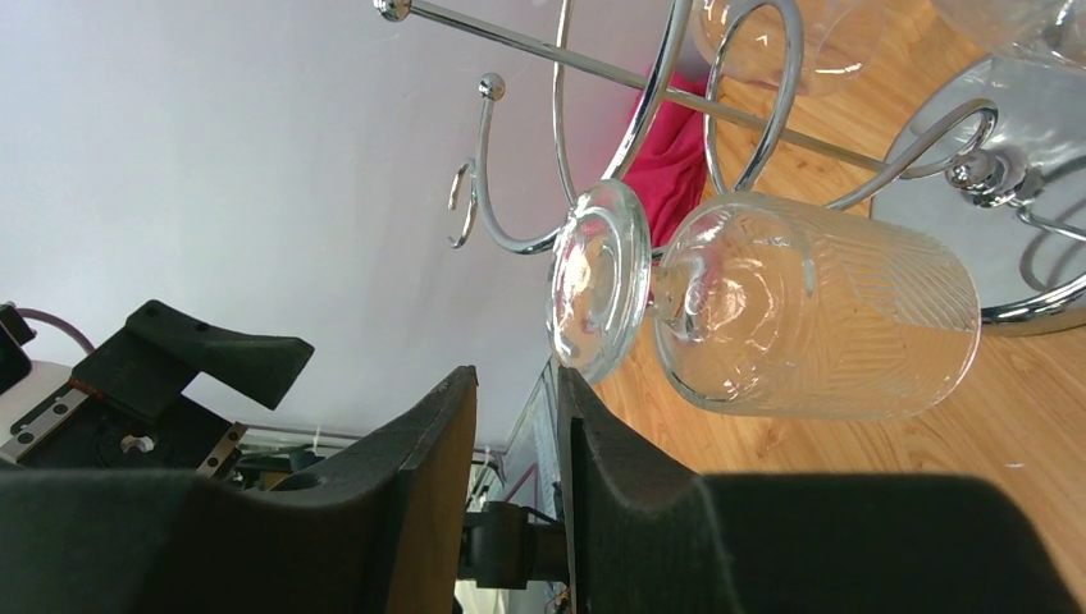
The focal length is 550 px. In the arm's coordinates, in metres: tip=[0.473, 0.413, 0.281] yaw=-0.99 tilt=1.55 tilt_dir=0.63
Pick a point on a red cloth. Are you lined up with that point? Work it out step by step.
Red cloth: pixel (665, 178)
Spot straight below the gripper: (1081, 497)
Error right in the picture ≈ -0.159 m
Error up in the picture ≈ 0.357 m
Picture right, in the arm's axes = (cos(yaw), sin(yaw)) = (cos(-0.99), sin(-0.99)) = (0.549, -0.836)
Picture up, in the arm's axes = (-sin(yaw), cos(yaw)) = (0.836, 0.549)
Move = error right · picture right + error up · picture up = -0.159 · (0.549, -0.836) + 0.357 · (0.836, 0.549) = (0.211, 0.329) m
Goal = tip + move = (0.473, 0.413) + (0.211, 0.329) = (0.684, 0.742) m
Distance to move = √(0.211² + 0.329²) = 0.391 m
Lined up (within 0.02 m)? 0.391 ≥ 0.02, so no
